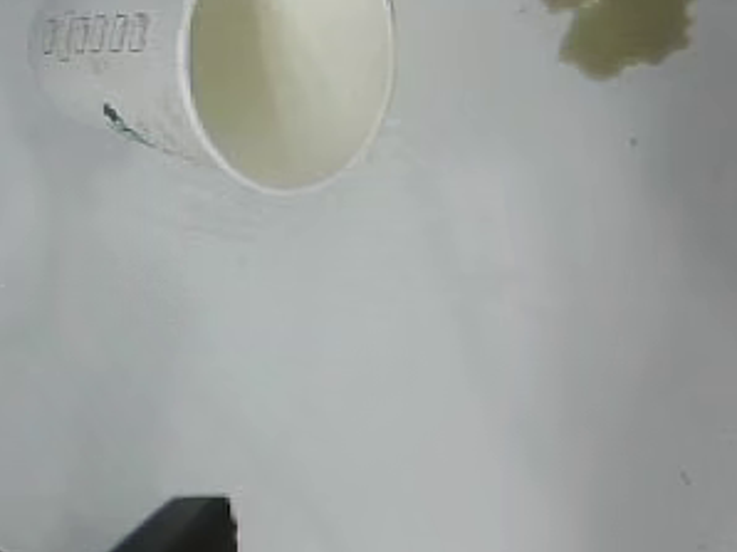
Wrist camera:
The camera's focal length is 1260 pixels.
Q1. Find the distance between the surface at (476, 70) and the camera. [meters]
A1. It's about 0.400 meters away.

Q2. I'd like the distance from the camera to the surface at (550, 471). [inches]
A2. It's 15.7 inches away.

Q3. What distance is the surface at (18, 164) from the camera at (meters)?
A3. Close to 0.553 meters.

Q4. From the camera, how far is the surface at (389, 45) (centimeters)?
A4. 41.4 centimeters from the camera.

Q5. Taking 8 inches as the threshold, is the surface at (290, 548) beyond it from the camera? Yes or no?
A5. yes

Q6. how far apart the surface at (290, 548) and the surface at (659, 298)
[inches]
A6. I'd say 7.1 inches.

